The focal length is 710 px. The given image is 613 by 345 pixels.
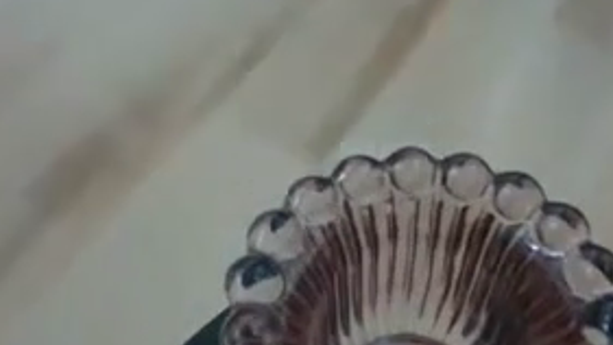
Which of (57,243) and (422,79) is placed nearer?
(57,243)

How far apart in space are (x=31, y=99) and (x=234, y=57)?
2.77 inches

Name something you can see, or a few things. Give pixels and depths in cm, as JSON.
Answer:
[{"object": "beaded top cup", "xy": [433, 311], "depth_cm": 9.0}]

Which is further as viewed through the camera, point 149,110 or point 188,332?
point 149,110

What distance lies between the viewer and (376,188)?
3.24 inches

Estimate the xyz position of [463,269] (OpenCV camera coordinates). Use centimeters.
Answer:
(1.9, 1.2, 8.6)

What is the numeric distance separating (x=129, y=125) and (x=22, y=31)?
0.170 feet

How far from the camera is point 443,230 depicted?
8.5 centimetres

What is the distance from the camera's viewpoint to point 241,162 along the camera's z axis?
23.0 cm

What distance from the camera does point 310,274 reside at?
7.9cm

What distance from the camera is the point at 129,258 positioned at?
20.2 centimetres

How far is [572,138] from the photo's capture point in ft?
0.898

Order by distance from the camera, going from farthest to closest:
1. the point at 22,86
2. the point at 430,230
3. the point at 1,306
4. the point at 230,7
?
the point at 230,7 > the point at 22,86 > the point at 1,306 > the point at 430,230

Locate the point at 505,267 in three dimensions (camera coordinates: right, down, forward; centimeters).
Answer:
(2.3, 1.1, 8.1)

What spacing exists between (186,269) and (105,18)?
102 mm

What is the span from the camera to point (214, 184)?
0.223 meters

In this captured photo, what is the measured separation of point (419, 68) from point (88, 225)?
140 millimetres

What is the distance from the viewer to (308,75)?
0.850 ft
